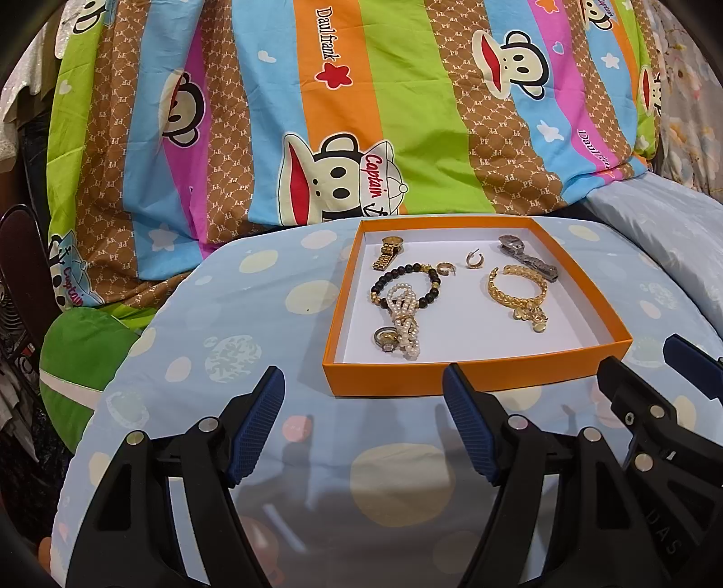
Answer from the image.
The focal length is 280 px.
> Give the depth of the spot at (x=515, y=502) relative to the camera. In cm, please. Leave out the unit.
4.3
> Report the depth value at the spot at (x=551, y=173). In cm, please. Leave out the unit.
35.6
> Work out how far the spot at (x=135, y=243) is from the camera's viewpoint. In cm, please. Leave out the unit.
39.0
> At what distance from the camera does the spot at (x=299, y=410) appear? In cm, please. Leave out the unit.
16.1
